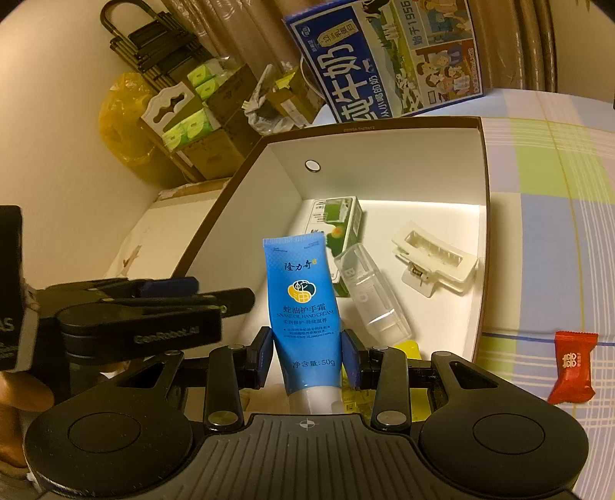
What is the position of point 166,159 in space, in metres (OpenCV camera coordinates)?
(-0.691, -0.526, 1.232)

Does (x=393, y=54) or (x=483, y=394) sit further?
(x=393, y=54)

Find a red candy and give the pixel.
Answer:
(573,365)

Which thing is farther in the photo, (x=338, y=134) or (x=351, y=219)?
(x=351, y=219)

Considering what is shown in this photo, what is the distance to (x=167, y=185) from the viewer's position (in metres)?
1.418

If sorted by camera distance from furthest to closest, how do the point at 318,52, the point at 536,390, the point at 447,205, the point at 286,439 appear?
the point at 318,52 → the point at 447,205 → the point at 536,390 → the point at 286,439

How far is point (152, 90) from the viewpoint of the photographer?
3.568 ft

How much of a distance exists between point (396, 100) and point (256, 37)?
1334 millimetres

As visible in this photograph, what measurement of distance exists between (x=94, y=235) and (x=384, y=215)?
57.94 inches

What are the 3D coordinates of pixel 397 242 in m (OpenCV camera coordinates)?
(0.088, -0.022, 0.270)

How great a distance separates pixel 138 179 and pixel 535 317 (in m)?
1.680

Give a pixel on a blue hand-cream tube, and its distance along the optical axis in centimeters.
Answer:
(304, 308), 15.1 centimeters

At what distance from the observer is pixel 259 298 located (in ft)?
1.114

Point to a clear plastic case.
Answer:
(369, 296)

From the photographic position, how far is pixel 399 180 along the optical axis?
300mm

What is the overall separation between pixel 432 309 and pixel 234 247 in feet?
0.693

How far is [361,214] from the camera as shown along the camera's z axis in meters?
0.336

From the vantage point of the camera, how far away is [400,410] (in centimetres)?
6.0

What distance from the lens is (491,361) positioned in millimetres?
199

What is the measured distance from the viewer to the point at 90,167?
1.082 m
